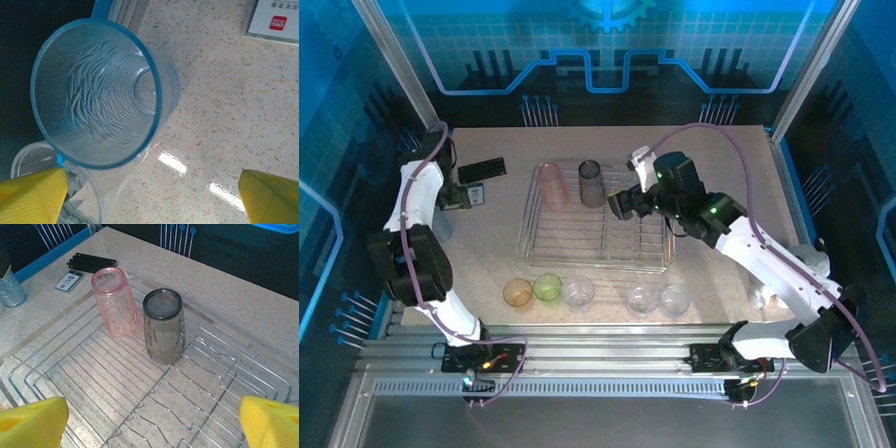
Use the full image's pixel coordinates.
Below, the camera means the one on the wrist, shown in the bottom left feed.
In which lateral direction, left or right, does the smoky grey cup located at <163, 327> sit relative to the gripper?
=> Right.
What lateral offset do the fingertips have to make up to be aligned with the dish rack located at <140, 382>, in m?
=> Left 0.023 metres.
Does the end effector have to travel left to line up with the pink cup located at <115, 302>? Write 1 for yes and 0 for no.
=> 1
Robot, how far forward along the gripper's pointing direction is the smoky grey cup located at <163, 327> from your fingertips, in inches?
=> 7.3 inches.
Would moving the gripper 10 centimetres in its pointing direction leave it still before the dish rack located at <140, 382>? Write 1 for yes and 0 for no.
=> 1
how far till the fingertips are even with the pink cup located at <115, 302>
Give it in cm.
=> 24.5 centimetres.
